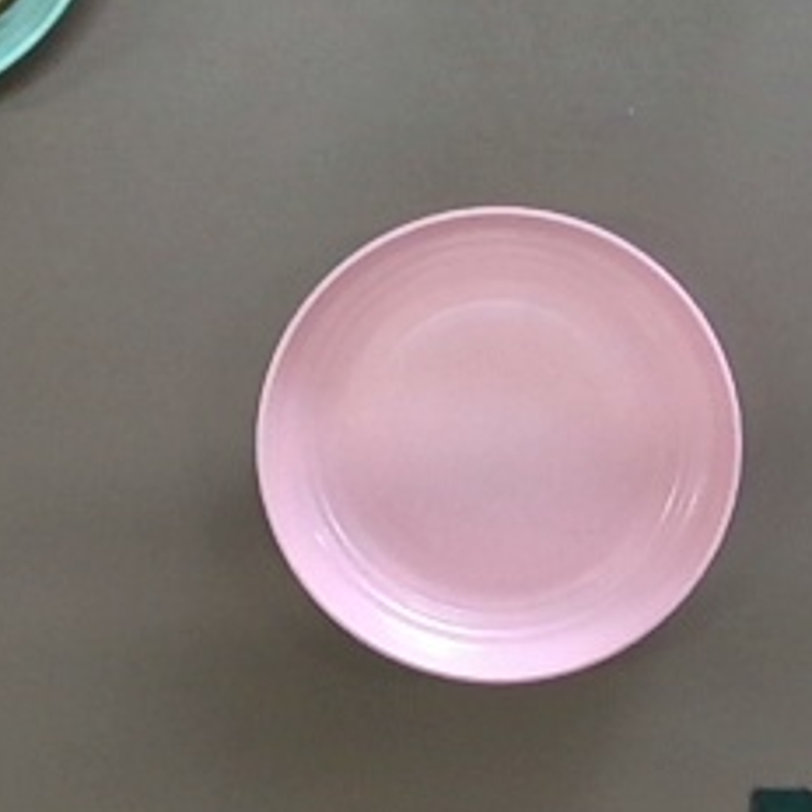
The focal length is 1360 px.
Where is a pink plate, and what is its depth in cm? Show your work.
Location: (502, 400)
Edges: (329, 275), (666, 612)
Span in the image = sqrt((666 - 329)^2 + (612 - 275)^2) = 477 px
Physical span ≈ 19.4 cm
Depth = focal length * physical span / span in the image = 1360 * 19.4 / 477 = 55.3 cm
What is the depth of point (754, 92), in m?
0.561
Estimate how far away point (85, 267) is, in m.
0.574
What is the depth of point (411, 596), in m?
0.573
